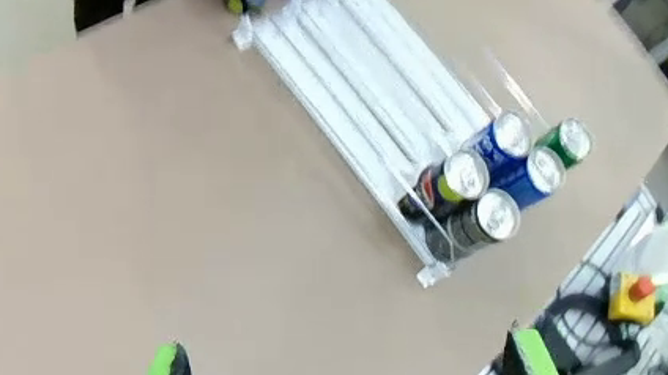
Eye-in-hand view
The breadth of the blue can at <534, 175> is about 4.6 centimetres.
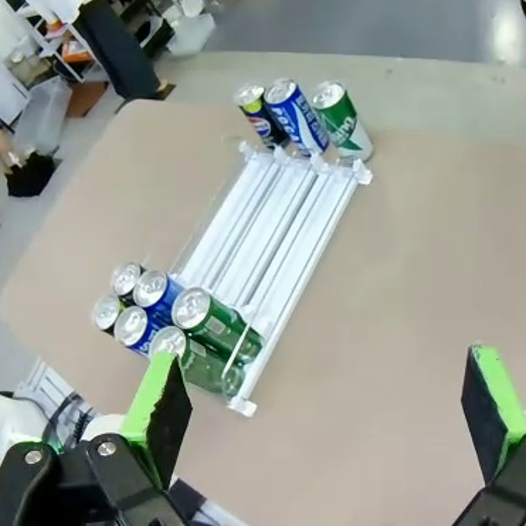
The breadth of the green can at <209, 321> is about 5.0 centimetres.
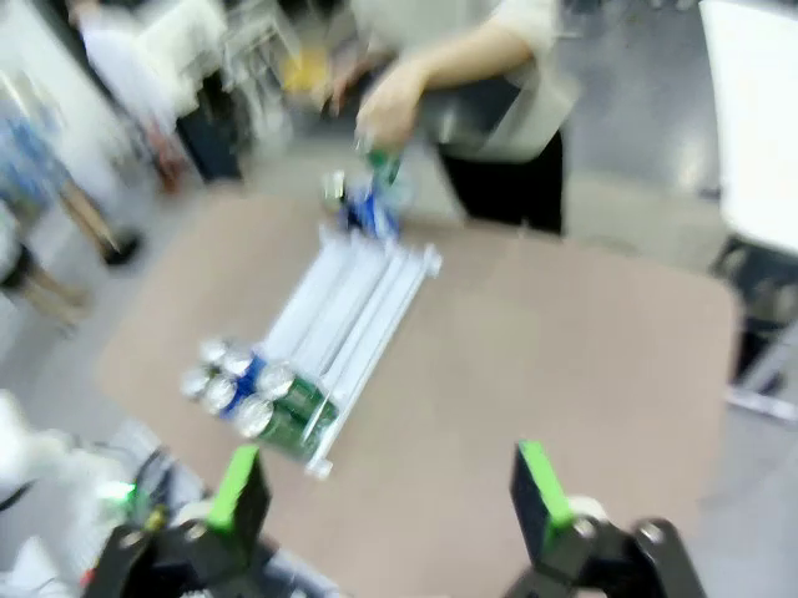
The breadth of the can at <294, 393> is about 4.6 centimetres.
